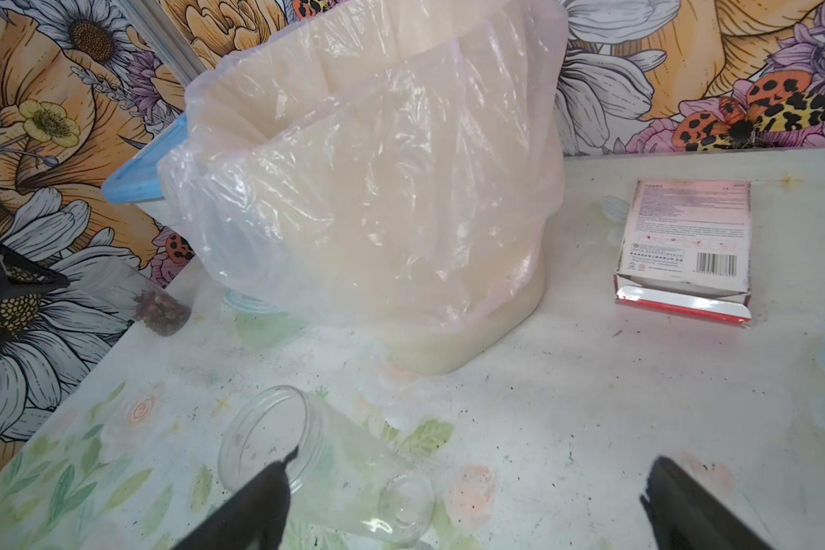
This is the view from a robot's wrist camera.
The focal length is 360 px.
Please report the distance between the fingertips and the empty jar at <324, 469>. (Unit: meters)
0.128 meters
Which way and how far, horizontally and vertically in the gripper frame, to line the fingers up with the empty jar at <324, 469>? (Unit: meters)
0.075 meters left / 0.082 meters down
